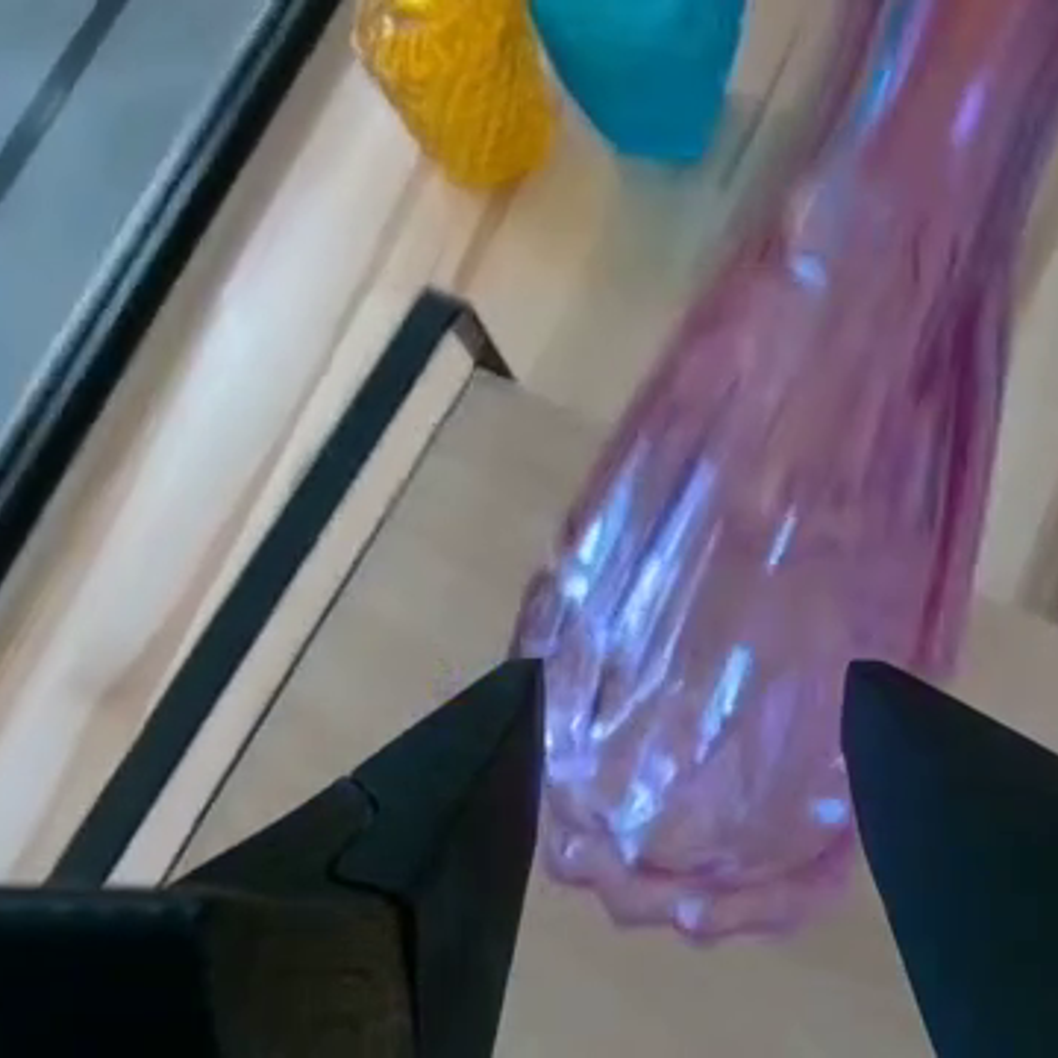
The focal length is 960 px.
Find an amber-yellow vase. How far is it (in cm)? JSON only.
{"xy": [448, 48], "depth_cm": 35.8}
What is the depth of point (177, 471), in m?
0.414
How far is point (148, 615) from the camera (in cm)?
39.4
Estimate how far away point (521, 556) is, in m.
0.214
